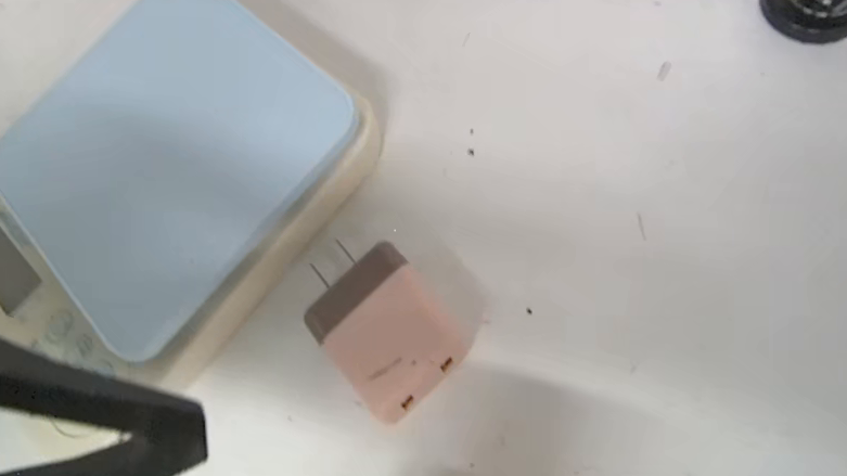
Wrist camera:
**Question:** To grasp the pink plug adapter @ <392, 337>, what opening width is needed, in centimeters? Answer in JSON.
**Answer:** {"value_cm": 4.0}

